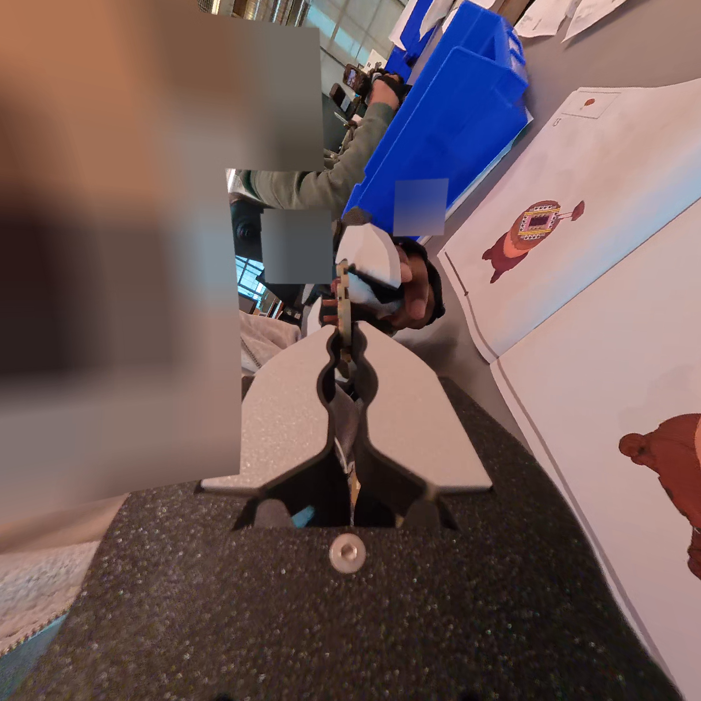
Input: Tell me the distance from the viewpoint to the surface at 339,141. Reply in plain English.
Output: Its depth is about 1844 millimeters.
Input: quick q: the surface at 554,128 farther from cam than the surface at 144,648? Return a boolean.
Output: True
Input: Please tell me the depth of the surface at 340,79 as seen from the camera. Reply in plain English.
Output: About 4947 millimeters from the camera.
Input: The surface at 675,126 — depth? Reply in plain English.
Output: Roughly 158 millimeters from the viewpoint.
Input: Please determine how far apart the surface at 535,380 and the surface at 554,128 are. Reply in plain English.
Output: That's roughly 245 millimeters.
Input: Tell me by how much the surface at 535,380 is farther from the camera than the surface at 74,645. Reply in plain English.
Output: The surface at 535,380 is 134 millimeters farther back.
